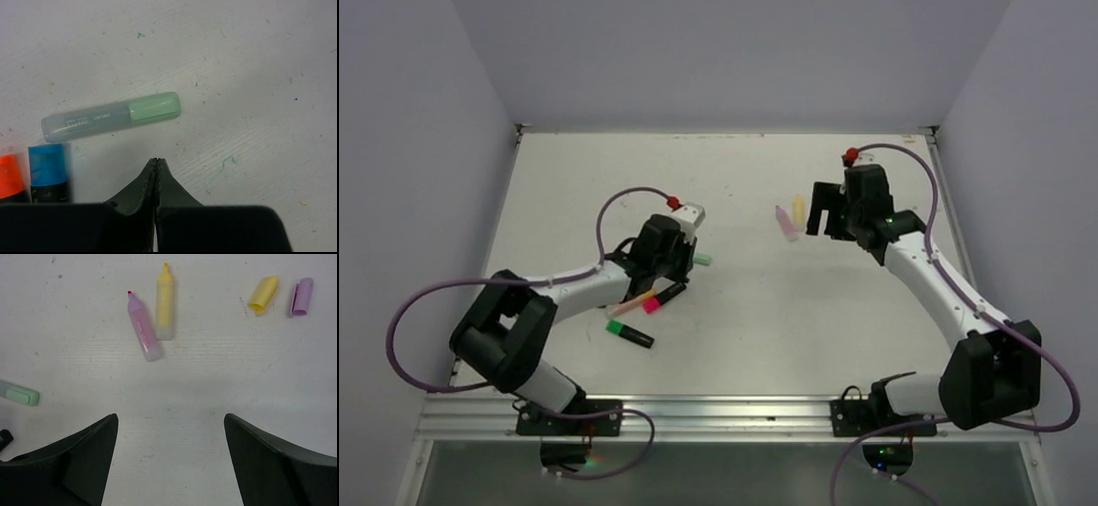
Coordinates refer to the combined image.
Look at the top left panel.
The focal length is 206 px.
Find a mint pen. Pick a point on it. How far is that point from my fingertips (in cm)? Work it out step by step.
Where the fingertips would meet: at (160, 161), depth ≈ 14.8 cm
Mint pen: at (89, 120), depth ≈ 17.7 cm
Ahead = object depth - fingertip depth = 17.7 - 14.8 = 2.9 cm
Right of the fingertips ≈ -6.3 cm
Down from the fingertips ≈ -3.1 cm
Straight-line distance = √(ahead² + right² + down²) = √(2.9² + (-6.3)² + (-3.1)²) = 7.6 cm
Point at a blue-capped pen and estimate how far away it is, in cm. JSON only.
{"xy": [49, 178], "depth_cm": 16.3}
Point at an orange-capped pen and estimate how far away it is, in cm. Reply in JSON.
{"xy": [9, 184], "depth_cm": 16.1}
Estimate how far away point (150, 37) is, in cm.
19.1
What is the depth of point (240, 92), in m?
0.20
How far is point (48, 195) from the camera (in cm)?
16.3
